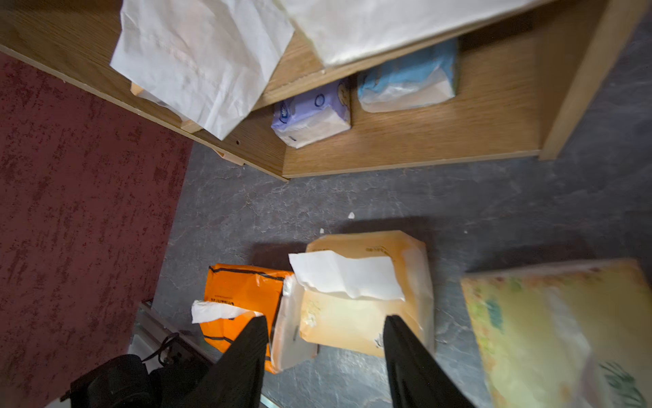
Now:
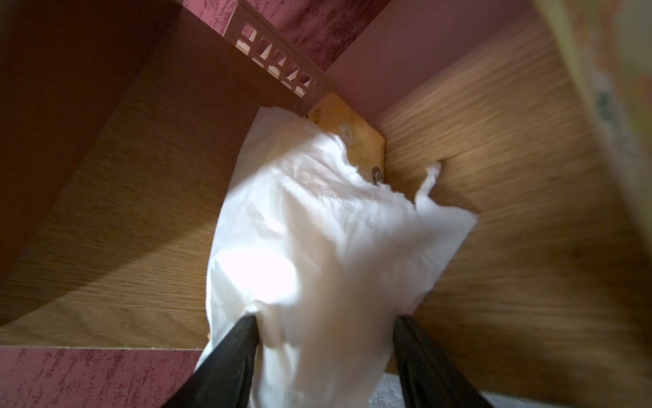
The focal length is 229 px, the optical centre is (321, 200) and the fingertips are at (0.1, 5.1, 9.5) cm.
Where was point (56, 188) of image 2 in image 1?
out of view
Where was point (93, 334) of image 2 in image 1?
[32, 50]
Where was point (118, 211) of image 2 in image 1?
out of view
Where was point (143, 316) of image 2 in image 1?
[73, 57]
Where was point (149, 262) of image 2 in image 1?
[74, 19]
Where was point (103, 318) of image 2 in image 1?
[38, 43]
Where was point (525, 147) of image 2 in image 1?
out of view
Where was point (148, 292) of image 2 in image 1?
[76, 43]
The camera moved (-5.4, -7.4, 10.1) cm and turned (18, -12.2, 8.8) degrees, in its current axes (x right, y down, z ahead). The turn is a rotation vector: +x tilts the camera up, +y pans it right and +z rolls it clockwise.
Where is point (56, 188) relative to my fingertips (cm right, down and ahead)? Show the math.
Match in image 1: out of view, so can't triangulate
Estimated depth: about 12.4 cm
Right of the camera: about -14.5 cm
Down from the camera: about -0.5 cm
Offset = (right, down, depth) - fingertips = (-14.5, -0.5, 12.4) - (0.1, 5.1, 9.5) = (-14.6, -5.6, 2.9) cm
Would closing now pinch that exact spot? no
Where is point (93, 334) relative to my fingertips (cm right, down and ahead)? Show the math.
Match in image 1: (32, 50)
Lens distortion: small, but non-square pixels can throw off triangulation
Estimated depth: about 11.9 cm
Right of the camera: about -11.9 cm
Down from the camera: about 6.5 cm
Offset = (right, down, depth) - fingertips = (-11.9, 6.5, 11.9) - (0.1, 5.1, 9.5) = (-12.0, 1.4, 2.4) cm
Would closing now pinch that exact spot? no
